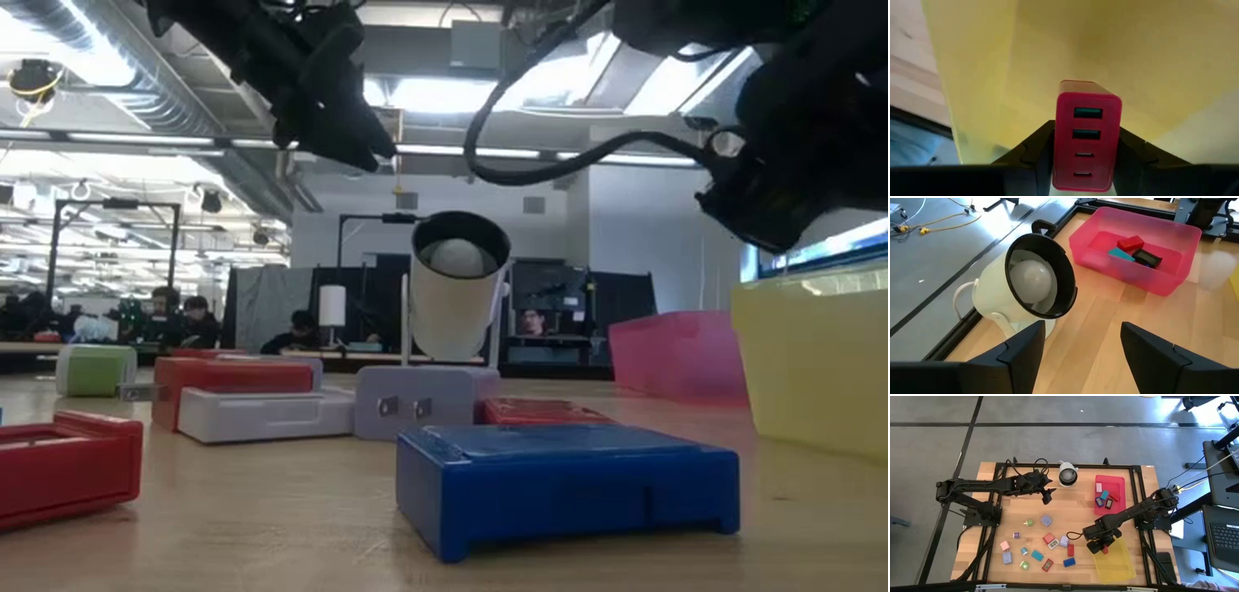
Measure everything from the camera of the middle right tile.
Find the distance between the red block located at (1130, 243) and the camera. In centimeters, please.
46.1 cm.
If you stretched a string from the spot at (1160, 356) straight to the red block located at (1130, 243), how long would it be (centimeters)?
44.8 cm.
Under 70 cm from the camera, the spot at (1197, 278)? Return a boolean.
True
